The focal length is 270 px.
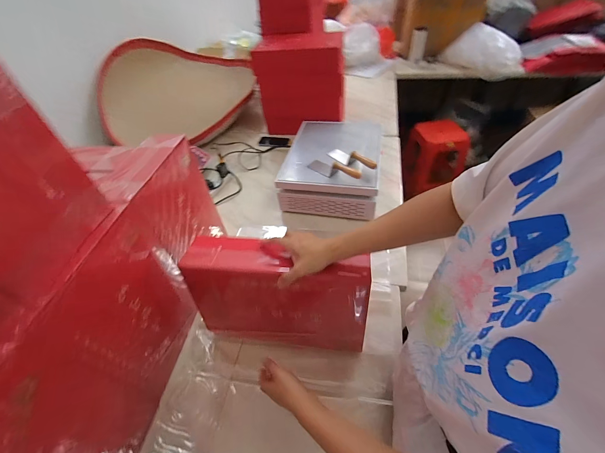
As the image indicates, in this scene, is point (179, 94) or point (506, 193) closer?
point (506, 193)

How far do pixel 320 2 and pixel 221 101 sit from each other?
30.89 inches

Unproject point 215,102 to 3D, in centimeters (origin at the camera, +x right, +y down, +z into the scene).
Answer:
(-55.8, -79.8, 176.8)

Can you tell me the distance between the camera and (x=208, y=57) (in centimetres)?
175.6

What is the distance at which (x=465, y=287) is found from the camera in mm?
315

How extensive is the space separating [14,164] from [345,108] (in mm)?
1415

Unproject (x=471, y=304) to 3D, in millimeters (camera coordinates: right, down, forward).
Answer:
(183, 84, 296)

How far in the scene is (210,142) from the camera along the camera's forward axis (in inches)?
52.37

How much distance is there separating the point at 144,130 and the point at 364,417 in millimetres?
1797

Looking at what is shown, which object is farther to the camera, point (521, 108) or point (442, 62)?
point (521, 108)

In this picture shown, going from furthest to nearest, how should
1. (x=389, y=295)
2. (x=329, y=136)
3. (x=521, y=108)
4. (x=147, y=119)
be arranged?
(x=521, y=108)
(x=147, y=119)
(x=329, y=136)
(x=389, y=295)

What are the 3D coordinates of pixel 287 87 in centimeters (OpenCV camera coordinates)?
(-6.1, -57.5, 113.5)

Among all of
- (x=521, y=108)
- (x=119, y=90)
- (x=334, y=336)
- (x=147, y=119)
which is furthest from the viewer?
(x=521, y=108)

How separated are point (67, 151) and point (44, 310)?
220 mm

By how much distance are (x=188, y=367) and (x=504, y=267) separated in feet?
2.162

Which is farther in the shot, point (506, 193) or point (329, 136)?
point (329, 136)

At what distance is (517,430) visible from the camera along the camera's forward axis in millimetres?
182

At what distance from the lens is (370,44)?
1.909 meters

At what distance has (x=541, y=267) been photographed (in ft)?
0.734

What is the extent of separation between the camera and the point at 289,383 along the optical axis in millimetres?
445

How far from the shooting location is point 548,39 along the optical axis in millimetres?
1728

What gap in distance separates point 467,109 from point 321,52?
1.538m

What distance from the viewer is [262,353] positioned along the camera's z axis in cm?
65.5
